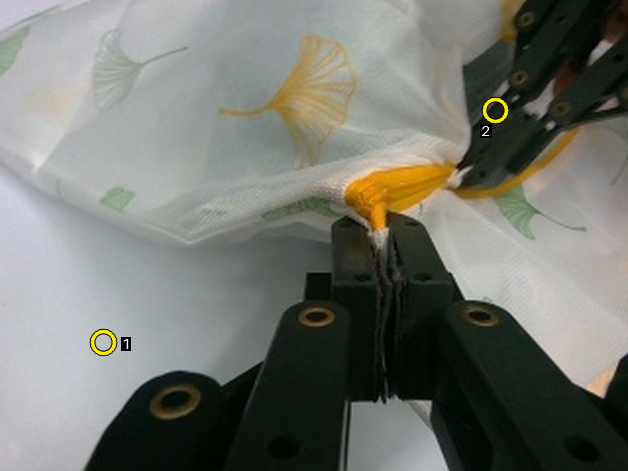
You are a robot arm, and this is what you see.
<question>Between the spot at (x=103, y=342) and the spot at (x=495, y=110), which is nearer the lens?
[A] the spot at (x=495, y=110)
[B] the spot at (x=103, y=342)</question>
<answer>A</answer>
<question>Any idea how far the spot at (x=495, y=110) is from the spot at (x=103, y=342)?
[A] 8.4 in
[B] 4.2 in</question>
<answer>A</answer>
